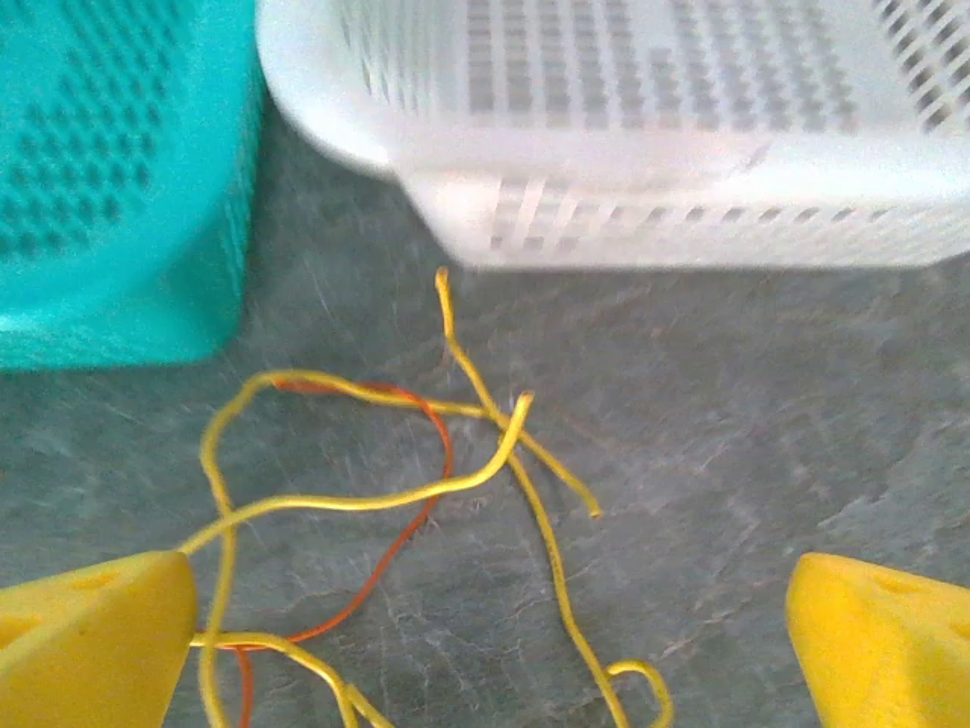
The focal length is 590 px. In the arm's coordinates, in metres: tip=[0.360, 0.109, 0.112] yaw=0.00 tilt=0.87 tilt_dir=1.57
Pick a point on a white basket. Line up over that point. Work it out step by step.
White basket: at (553, 132)
Going straight down, the gripper lands at: (490, 600)
Offset right in the picture ≈ 0.011 m
Offset up in the picture ≈ 0.080 m
Picture right, in the arm's axes = (cos(yaw), sin(yaw)) = (cos(0.00), sin(0.00)) = (1.000, 0.000)
Picture up, in the arm's axes = (-sin(yaw), cos(yaw)) = (0.000, 1.000)
Move = offset right · picture right + offset up · picture up = 0.011 · (1.000, 0.000) + 0.080 · (0.000, 1.000) = (0.011, 0.080) m
New position = tip + move = (0.360, 0.109) + (0.011, 0.080) = (0.371, 0.189) m
Length of the move = √(0.011² + 0.080²) = 0.081 m
Lined up before moving (within 0.02 m)? 0.081 ≥ 0.02, so no
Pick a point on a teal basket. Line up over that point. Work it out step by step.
Teal basket: at (132, 97)
Going straight down, the gripper lands at: (490, 600)
Offset right in the picture ≈ -0.149 m
Offset up in the picture ≈ 0.190 m
Picture right, in the arm's axes = (cos(yaw), sin(yaw)) = (cos(0.00), sin(0.00)) = (1.000, 0.000)
Picture up, in the arm's axes = (-sin(yaw), cos(yaw)) = (0.000, 1.000)
Move = offset right · picture right + offset up · picture up = -0.149 · (1.000, 0.000) + 0.190 · (0.000, 1.000) = (-0.149, 0.190) m
New position = tip + move = (0.360, 0.109) + (-0.149, 0.190) = (0.211, 0.299) m
Length of the move = √((-0.149)² + 0.190²) = 0.241 m
Lined up before moving (within 0.02 m)? 0.241 ≥ 0.02, so no
